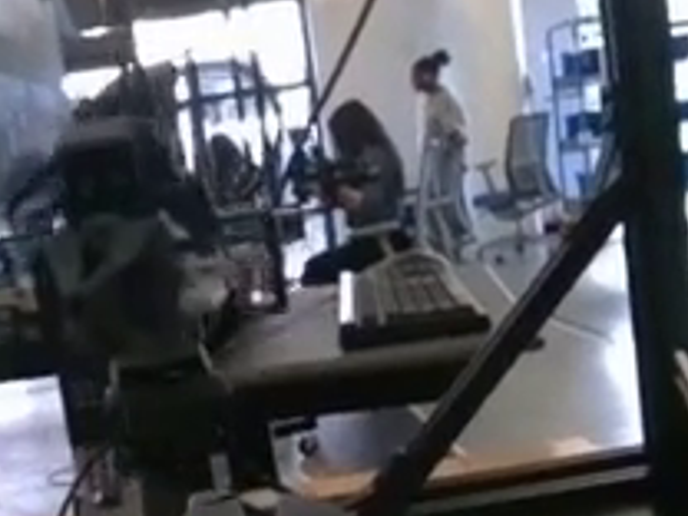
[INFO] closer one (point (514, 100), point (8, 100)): Point (8, 100)
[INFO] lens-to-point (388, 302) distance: 1.3 meters
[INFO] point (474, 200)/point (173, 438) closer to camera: Point (173, 438)
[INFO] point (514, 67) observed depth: 5.0 meters
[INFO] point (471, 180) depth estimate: 4.9 meters
